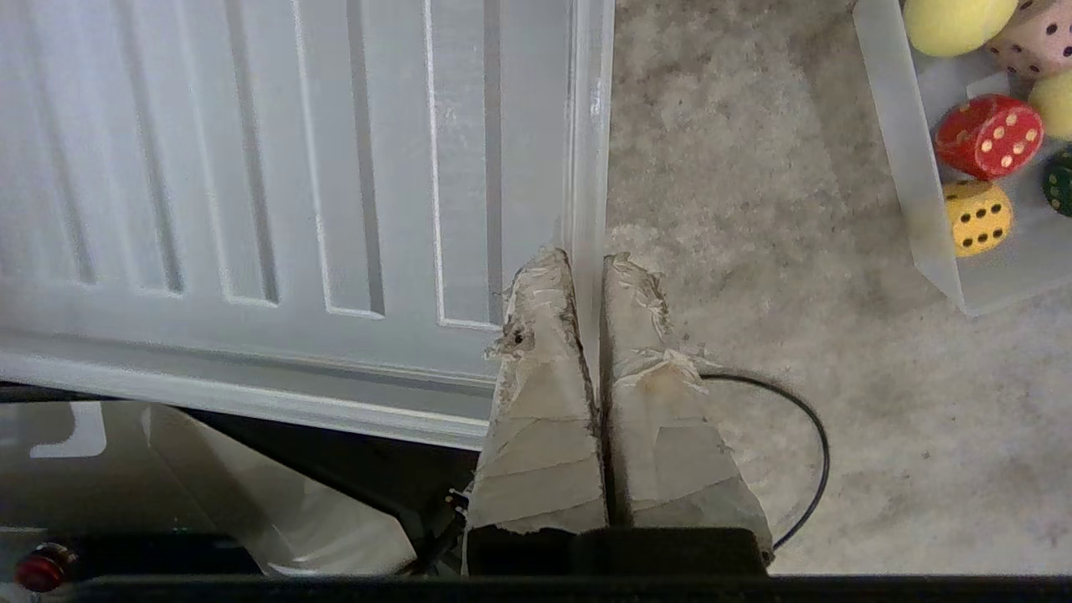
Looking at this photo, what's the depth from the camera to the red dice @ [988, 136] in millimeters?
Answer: 389 mm
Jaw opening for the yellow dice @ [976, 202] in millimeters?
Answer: 47 mm
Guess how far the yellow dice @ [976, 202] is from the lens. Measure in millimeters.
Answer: 406 mm
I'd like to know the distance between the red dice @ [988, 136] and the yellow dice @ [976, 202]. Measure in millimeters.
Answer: 48 mm
